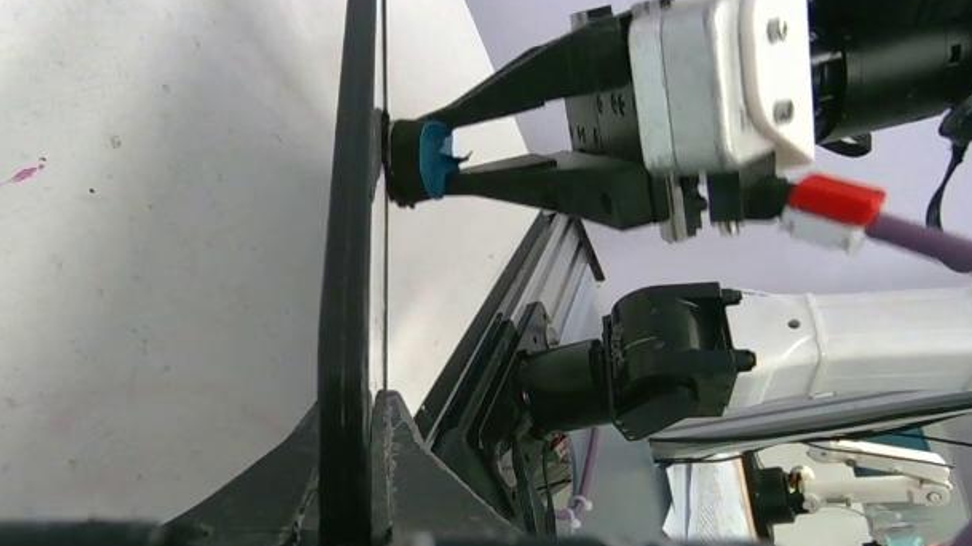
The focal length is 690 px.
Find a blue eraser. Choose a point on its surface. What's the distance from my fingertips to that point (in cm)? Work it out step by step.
Where the fingertips would meet: at (366, 401), depth ~ 14.9 cm
Blue eraser: at (438, 163), depth ~ 29.2 cm
Ahead = object depth - fingertip depth = 29.2 - 14.9 = 14.3 cm
Right of the fingertips ~ 2.5 cm
Down from the fingertips ~ -8.4 cm
Total distance = sqrt(ahead**2 + right**2 + down**2) = sqrt(14.3**2 + 2.5**2 + (-8.4)**2) = 16.8 cm
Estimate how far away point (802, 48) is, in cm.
17.6
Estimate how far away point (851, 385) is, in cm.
41.8
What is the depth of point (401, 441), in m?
0.110
